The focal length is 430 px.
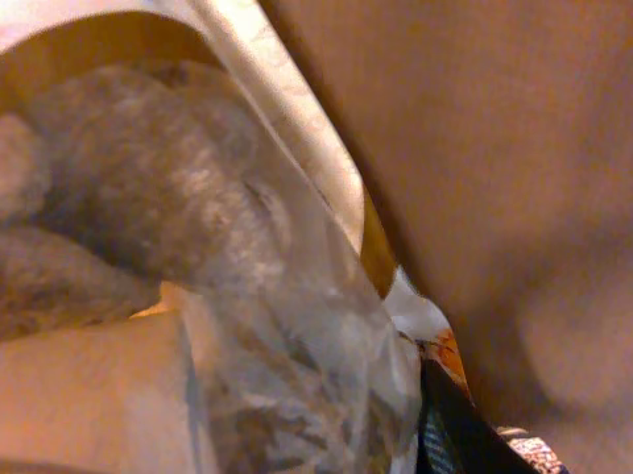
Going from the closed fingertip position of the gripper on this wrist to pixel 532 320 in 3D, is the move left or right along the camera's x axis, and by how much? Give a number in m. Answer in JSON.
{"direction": "right", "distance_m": 0.053}

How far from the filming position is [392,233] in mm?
96

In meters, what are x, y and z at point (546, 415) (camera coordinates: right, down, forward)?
(0.063, 0.049, 0.116)

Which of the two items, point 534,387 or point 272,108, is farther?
point 534,387

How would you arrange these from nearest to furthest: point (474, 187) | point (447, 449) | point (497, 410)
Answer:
1. point (447, 449)
2. point (474, 187)
3. point (497, 410)

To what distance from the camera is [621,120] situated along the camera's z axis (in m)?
0.088

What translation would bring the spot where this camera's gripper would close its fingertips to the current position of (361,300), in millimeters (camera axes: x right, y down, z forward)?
(10, -20, 0)

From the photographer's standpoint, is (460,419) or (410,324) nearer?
(460,419)

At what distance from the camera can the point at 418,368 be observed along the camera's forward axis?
0.094 m

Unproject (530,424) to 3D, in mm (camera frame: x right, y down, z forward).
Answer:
(60, 52, 117)

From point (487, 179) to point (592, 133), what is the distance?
0.077 ft

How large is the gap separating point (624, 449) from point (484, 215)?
8.8cm

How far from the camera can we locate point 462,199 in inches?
3.67

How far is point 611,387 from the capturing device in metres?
0.113

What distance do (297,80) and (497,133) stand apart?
4.3 centimetres

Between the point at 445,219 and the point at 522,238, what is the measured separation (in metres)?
0.019

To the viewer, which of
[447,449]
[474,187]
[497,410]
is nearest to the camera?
[447,449]

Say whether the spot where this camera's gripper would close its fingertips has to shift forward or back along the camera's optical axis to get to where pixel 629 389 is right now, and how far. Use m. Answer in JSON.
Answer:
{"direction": "forward", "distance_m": 0.018}

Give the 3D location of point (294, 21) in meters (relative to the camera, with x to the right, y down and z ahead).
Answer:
(-0.004, -0.040, 0.080)

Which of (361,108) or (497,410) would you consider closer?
(361,108)

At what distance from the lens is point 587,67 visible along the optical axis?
0.084 metres

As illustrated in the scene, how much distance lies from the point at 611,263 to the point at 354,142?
69 mm

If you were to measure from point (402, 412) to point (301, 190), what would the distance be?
0.050m

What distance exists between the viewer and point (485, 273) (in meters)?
0.100

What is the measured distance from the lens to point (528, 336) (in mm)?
106

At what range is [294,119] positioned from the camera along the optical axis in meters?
0.086

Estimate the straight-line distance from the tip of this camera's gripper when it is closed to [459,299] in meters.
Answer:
0.039
